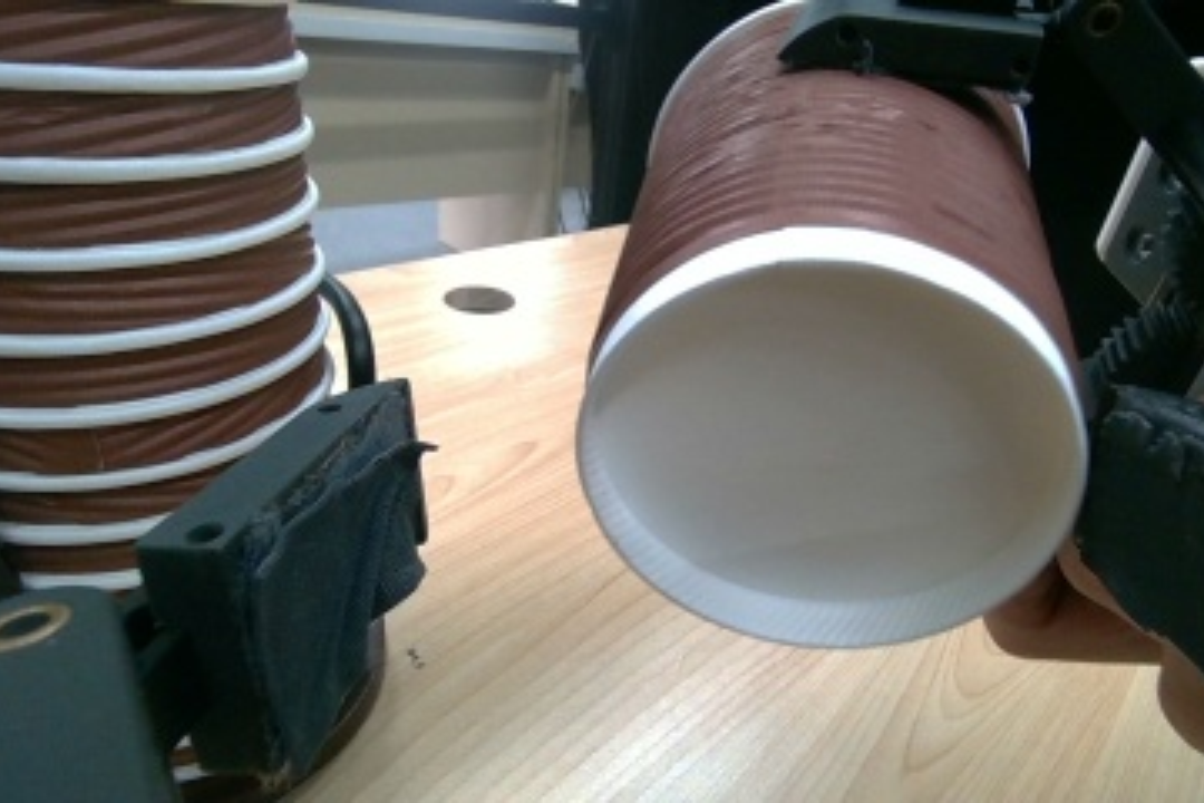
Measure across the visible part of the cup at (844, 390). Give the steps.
True size ~ 8.4 cm
Edges: (773, 637), (932, 91)
Apparent size = sqrt((932 - 773)**2 + (637 - 91)**2) = 569 px
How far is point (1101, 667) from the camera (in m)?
0.29
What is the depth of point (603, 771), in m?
0.23
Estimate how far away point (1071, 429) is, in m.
0.08
